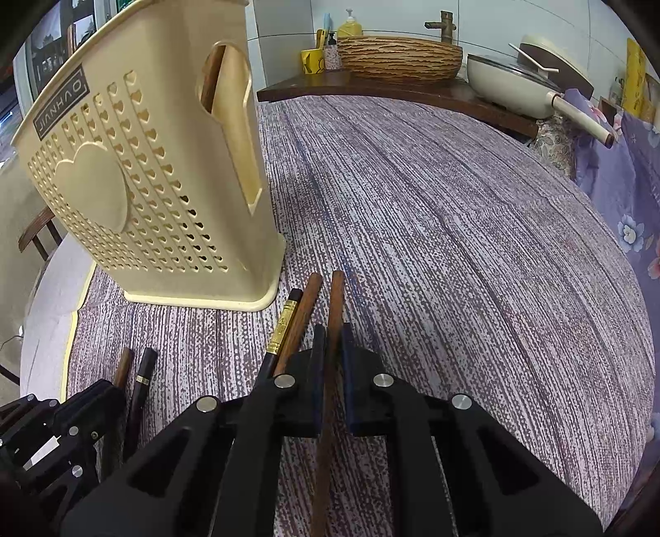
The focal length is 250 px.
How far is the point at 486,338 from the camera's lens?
120mm

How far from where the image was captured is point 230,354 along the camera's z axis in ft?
0.412

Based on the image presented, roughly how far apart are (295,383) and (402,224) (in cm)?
14.0

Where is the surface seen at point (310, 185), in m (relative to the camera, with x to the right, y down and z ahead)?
(-0.018, -0.073, 0.219)

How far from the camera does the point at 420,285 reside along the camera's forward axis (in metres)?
0.146

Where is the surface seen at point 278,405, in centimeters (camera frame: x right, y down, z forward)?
(-1.6, 4.2, 6.8)

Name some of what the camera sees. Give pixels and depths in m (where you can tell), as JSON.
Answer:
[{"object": "woven basket", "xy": [398, 58], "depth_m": 0.450}, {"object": "bench", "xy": [474, 231], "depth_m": 0.173}, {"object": "cream pan", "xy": [520, 87]}]

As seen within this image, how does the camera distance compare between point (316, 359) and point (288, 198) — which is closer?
point (316, 359)

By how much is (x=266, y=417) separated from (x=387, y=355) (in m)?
0.077

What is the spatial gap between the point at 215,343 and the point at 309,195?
0.140 m

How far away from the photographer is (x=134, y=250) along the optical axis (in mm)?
106

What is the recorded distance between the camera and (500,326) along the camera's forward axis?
123mm

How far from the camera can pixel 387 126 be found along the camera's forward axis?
1.015 feet

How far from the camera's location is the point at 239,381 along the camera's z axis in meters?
0.116

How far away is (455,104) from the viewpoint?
460 mm

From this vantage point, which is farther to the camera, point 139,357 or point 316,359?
point 139,357

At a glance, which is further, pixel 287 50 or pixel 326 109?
pixel 287 50
